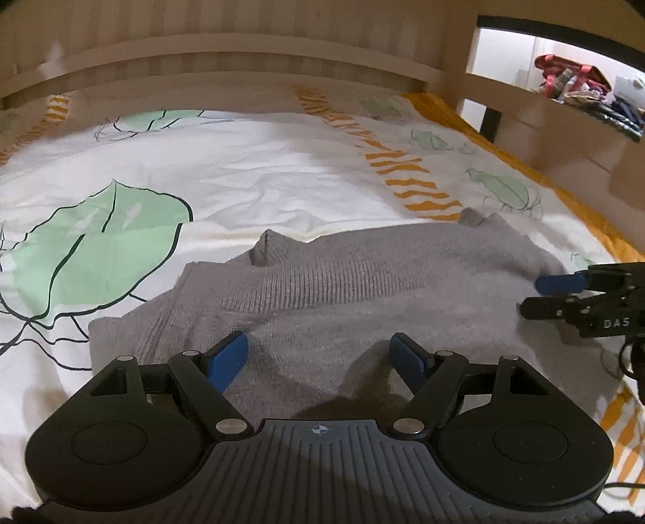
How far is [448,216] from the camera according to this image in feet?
1.169

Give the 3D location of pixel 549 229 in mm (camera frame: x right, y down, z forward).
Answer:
(389, -68, 397)

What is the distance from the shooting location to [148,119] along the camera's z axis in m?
0.510

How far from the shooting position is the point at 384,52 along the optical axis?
87.5 cm

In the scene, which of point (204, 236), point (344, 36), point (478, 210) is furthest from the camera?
point (344, 36)

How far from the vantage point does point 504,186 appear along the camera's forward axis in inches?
18.76

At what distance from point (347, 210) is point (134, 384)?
0.285m

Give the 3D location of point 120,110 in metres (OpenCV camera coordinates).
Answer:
(-0.530, -0.424, 0.589)

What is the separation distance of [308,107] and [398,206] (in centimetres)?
51.0

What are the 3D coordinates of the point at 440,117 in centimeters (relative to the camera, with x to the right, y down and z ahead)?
(39.3, -49.6, 83.5)

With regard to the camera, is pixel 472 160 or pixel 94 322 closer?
pixel 94 322

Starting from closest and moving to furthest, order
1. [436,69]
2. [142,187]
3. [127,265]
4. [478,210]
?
1. [127,265]
2. [142,187]
3. [478,210]
4. [436,69]

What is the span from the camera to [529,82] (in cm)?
106.4

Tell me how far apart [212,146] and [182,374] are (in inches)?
16.37

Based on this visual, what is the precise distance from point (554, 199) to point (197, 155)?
0.674m

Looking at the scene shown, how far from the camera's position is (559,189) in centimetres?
53.6

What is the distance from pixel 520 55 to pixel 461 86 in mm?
637

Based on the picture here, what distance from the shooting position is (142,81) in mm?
681

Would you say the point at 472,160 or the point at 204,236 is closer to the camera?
the point at 204,236

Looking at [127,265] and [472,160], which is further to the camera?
[472,160]

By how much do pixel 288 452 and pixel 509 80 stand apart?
1.716 m

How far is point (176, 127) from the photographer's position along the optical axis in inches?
18.30

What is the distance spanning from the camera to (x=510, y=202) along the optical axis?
43.2cm
